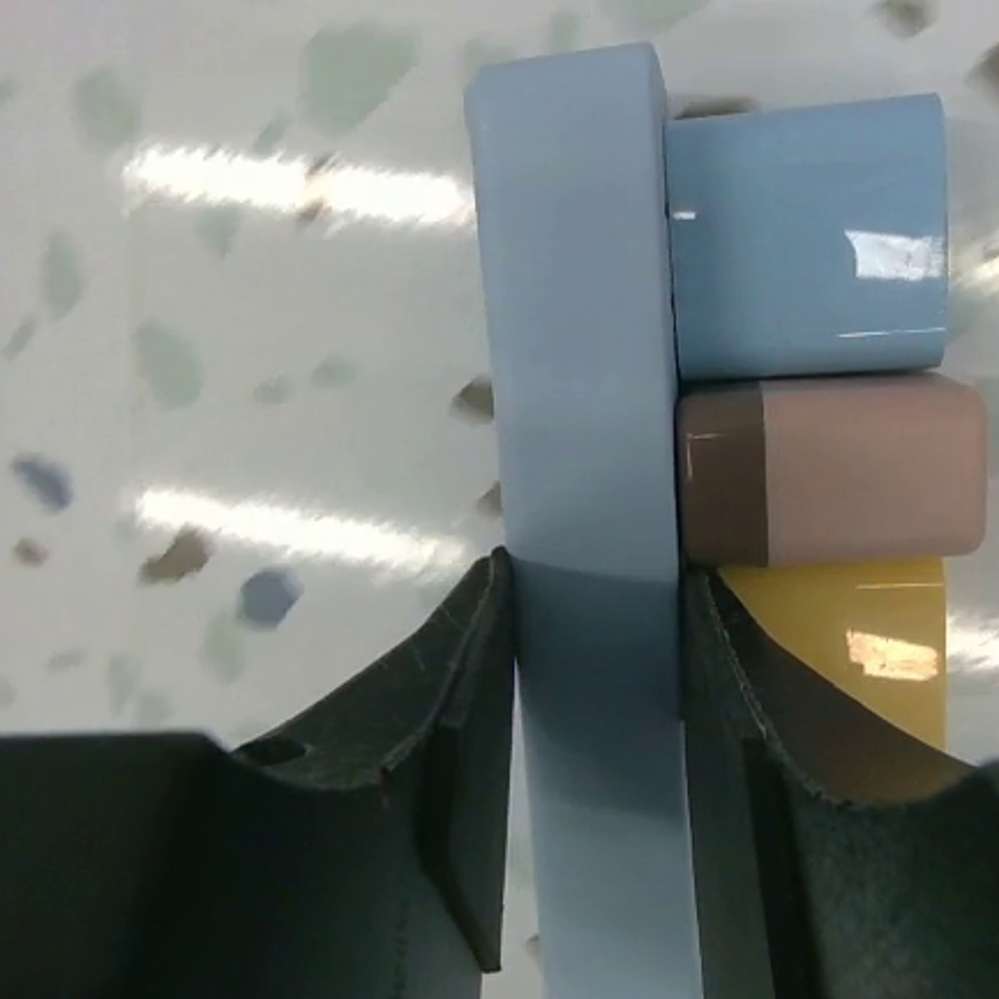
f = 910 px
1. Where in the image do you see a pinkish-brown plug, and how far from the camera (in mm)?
[845, 469], 131 mm
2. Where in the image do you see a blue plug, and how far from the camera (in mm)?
[810, 229], 134 mm
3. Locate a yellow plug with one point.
[834, 647]
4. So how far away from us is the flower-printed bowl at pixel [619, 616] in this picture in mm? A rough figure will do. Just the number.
Not in view
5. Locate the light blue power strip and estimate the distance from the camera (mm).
[568, 324], 130 mm
